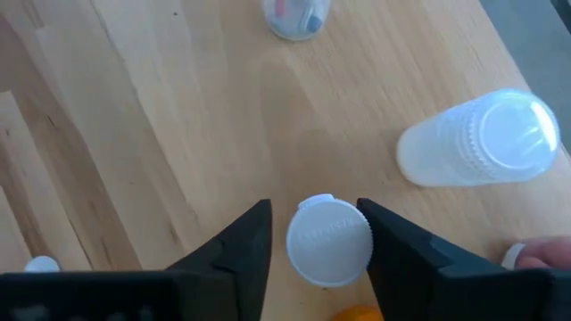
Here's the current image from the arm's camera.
How far back from the lens is the white-capped pink bottle located at [329, 241]?
1: 42 millimetres
2: 87 millimetres
2
what is distance between the white-capped pink bottle located at [329, 241] and the surface at [90, 102]
1: 188 millimetres
2: 308 millimetres
2
From where this photo was taken, how far away is the surface at [294, 67]?
1: 155 millimetres
2: 450 millimetres
3: 264 millimetres
4: 767 millimetres
1
Based on this photo, what's the distance between the surface at [499, 103] and the surface at [260, 93]?
1: 51 millimetres
2: 435 millimetres
3: 104 millimetres
4: 213 millimetres
3
Depth reading at the surface at [499, 103]?
1: 40 millimetres
2: 26 millimetres
3: 62 millimetres
4: 97 millimetres
4
From where this photo was taken, how far away is the surface at [106, 74]?
1: 64 millimetres
2: 294 millimetres
3: 137 millimetres
2
Next: depth of the surface at [260, 93] minus depth of the surface at [244, 235].
1: 78 millimetres
2: 171 millimetres
1
